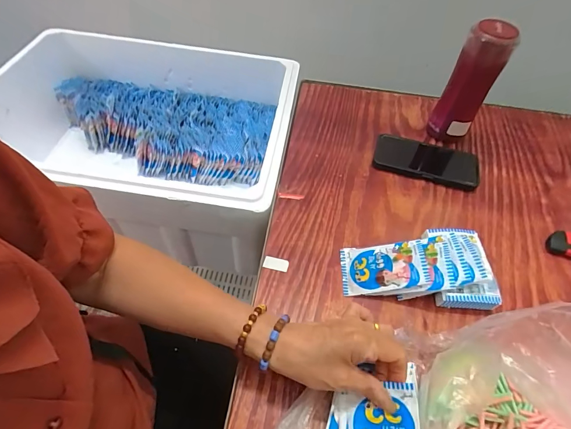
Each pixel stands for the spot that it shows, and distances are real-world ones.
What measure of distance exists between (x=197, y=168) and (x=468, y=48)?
54.0 centimetres

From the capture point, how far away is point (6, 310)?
211 millimetres

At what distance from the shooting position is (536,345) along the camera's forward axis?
30.0cm

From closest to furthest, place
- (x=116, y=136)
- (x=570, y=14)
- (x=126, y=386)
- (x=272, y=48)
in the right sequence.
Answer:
(x=126, y=386)
(x=570, y=14)
(x=272, y=48)
(x=116, y=136)

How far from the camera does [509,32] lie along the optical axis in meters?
0.481

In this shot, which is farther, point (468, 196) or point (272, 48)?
point (272, 48)

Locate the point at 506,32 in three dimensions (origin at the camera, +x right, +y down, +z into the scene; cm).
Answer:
(30.9, -25.4, 48.0)

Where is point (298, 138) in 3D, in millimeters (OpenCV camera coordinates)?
(23, -133, 600)

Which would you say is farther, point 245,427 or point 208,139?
point 208,139

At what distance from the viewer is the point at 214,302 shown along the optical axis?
34.2 cm

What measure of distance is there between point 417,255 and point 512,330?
130mm

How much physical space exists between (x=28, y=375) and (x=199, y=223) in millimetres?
322

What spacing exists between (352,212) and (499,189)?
25.1cm

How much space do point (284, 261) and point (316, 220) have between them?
0.281 ft

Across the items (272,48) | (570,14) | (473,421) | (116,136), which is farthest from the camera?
(116,136)

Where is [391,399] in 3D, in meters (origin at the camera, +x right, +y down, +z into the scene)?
(0.099, 0.172, 0.320)

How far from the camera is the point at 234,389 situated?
360mm

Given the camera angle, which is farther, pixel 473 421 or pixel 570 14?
pixel 570 14

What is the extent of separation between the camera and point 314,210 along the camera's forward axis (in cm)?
51.6

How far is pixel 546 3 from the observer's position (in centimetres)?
41.8

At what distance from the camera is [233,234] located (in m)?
0.568

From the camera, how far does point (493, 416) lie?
33.2cm

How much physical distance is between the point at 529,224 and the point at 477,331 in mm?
266
